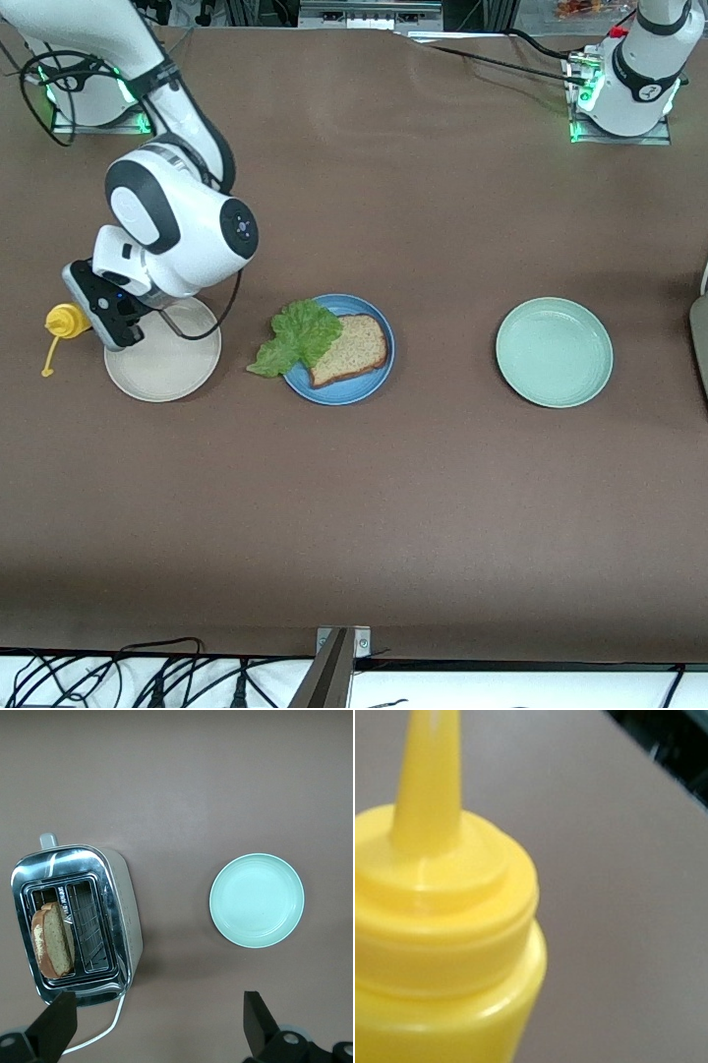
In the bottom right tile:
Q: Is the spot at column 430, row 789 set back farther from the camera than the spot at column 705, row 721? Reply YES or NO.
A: NO
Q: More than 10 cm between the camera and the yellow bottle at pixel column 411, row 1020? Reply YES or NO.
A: NO
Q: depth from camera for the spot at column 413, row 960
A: The spot at column 413, row 960 is at a depth of 6.9 cm.
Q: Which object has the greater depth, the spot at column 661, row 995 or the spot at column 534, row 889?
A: Looking at the spot at column 661, row 995 and the spot at column 534, row 889, the one further back is the spot at column 661, row 995.
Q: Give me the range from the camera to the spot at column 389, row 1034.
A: The camera depth at the spot at column 389, row 1034 is 7.2 cm.
